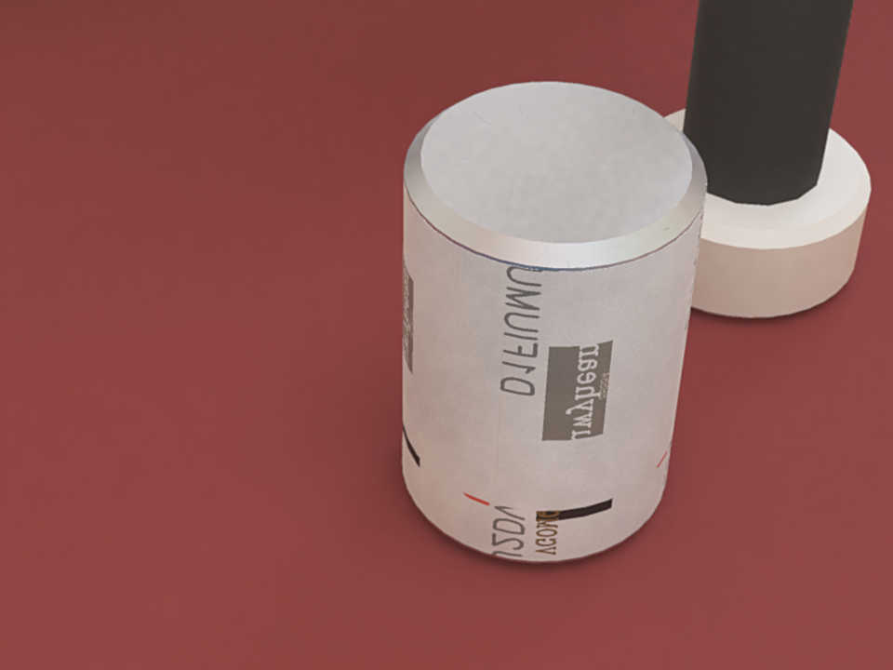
Operator: Tell me the distance between the spot at (x=841, y=152) and the can near (x=545, y=316).
[1] 18.6 centimeters [2] 9.8 centimeters
Robot: 1
Operator: Determine the distance from the spot at (x=401, y=449) to the spot at (x=854, y=89).
[1] 52.2 centimeters [2] 11.6 centimeters [3] 5.5 centimeters [4] 24.6 centimeters
Robot: 4
Operator: Need to know if the can near (x=545, y=316) is further from the camera than the spot at (x=671, y=24).
[1] Yes [2] No
Robot: 2
Operator: From where this photo was taken, how far away is the spot at (x=827, y=531)?
[1] 29.9 centimeters [2] 51.1 centimeters
Robot: 2
Operator: Depth-wise, how much farther is the spot at (x=854, y=89) than the spot at (x=615, y=202)?
[1] 37.9 centimeters [2] 23.3 centimeters
Robot: 2
Operator: What's the depth of the spot at (x=841, y=152) in this frame?
[1] 58.4 centimeters [2] 100.1 centimeters
Robot: 1
Operator: In this picture, how far from the camera is the spot at (x=401, y=449)?
[1] 53.1 centimeters [2] 161.9 centimeters [3] 282.8 centimeters [4] 92.7 centimeters
Robot: 1
Operator: I'd like the distance from the camera to the spot at (x=158, y=445).
[1] 8.0 centimeters [2] 28.3 centimeters [3] 53.0 centimeters [4] 15.1 centimeters
Robot: 3
